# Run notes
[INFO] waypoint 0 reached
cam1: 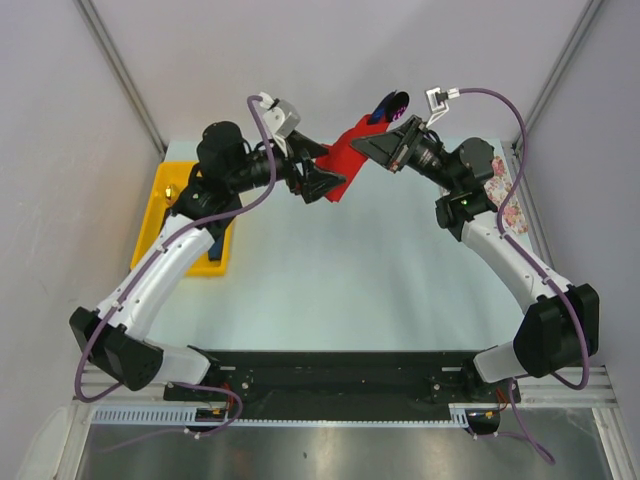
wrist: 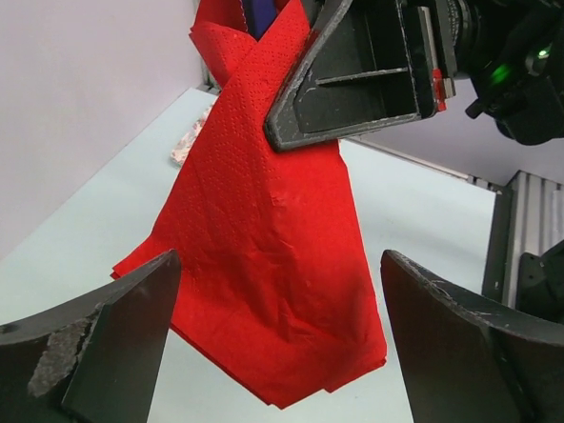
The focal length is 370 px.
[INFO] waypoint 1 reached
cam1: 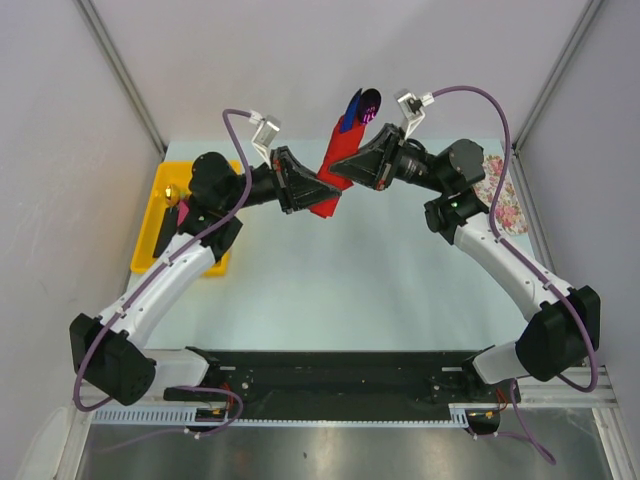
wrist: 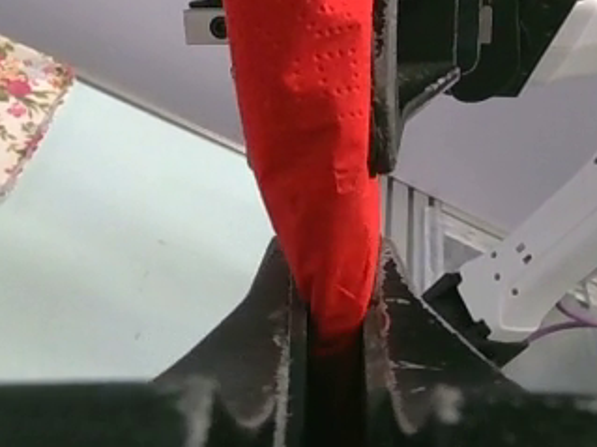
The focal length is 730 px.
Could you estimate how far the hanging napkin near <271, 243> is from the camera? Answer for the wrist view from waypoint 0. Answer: about 143mm
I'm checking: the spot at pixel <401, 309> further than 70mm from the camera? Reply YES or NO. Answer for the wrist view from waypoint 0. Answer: YES
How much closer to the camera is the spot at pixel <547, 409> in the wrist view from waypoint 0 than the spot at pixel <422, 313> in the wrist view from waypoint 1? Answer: 42mm
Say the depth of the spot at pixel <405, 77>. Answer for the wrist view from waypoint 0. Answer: about 176mm
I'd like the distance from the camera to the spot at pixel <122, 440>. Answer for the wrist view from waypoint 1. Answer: about 34mm
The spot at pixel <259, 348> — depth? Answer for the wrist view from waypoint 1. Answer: about 90mm
